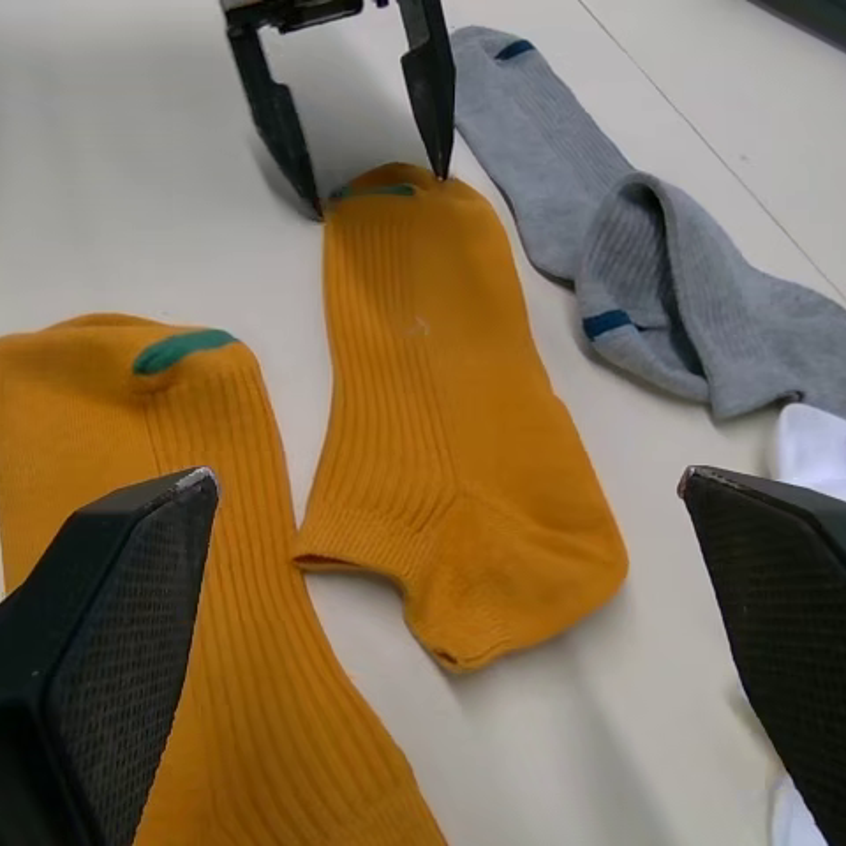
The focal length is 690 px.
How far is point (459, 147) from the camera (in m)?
0.322
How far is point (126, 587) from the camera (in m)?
0.069
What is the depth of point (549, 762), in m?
0.176
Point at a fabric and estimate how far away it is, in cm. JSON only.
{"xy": [459, 492], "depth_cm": 21.4}
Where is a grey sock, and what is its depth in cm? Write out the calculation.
Position in the image: (677, 312)
Edges: (580, 308), (679, 191)
Size in pixels = √((679 − 580)² + (308 − 191)²) = 153 px
True size ≈ 5.8 cm
Depth = focal length × true size ÷ size in pixels = 690 × 5.8 ÷ 153 = 26.2 cm
